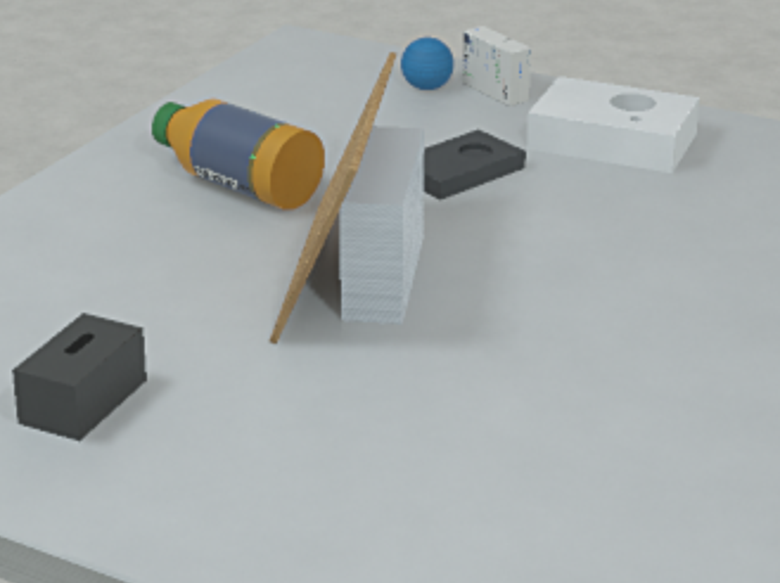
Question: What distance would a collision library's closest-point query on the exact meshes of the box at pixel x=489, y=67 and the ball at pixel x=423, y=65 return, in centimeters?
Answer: 0.9

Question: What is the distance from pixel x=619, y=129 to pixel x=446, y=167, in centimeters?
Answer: 12.3

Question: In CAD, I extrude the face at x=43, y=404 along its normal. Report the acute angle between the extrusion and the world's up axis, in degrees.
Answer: 90

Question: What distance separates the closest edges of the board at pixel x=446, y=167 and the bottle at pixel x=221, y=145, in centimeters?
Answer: 5.3

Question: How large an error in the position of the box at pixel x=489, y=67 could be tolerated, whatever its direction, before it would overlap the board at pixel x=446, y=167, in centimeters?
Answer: 7.4

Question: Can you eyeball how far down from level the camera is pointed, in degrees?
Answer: 29

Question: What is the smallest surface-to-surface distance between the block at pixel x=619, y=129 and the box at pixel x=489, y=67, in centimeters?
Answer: 2.7

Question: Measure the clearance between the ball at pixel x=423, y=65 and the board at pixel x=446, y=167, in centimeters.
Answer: 8.9

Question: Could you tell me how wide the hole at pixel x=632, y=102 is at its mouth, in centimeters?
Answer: 3.2

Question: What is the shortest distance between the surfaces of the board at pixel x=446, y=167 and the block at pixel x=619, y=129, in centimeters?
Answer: 2.3

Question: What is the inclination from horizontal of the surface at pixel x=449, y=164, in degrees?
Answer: 3

